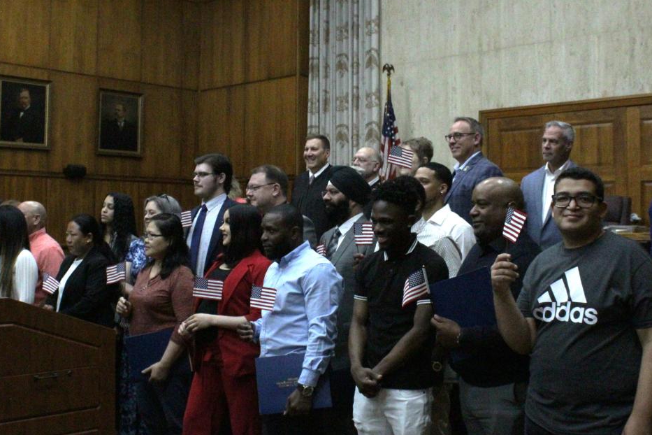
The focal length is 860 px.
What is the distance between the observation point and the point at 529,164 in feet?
26.7

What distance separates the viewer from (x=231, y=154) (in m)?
10.3

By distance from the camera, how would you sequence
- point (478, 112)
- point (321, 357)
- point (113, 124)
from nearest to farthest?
1. point (321, 357)
2. point (478, 112)
3. point (113, 124)

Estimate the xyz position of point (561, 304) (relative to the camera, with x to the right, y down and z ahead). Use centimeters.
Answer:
(67, 25, 248)

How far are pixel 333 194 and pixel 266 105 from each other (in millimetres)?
5935

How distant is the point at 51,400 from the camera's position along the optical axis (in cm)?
387

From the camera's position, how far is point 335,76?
9451 mm

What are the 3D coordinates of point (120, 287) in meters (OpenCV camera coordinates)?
(-1.07, 0.36, 4.48)

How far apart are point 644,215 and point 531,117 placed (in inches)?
54.2

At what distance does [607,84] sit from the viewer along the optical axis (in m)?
7.56

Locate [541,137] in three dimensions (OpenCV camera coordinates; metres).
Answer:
(2.01, -0.75, 8.07)

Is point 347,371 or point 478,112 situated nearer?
point 347,371

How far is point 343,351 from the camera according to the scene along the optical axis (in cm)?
377

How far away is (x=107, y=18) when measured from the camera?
9.87m

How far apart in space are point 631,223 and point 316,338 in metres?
4.20

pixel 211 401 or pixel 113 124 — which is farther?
pixel 113 124

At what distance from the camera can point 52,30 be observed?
939cm

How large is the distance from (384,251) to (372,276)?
0.36 feet

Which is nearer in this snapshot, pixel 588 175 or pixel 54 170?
pixel 588 175

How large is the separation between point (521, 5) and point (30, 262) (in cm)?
546

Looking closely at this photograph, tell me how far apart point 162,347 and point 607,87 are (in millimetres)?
5106

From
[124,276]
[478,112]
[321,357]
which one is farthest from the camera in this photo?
[478,112]

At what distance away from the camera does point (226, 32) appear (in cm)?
1038
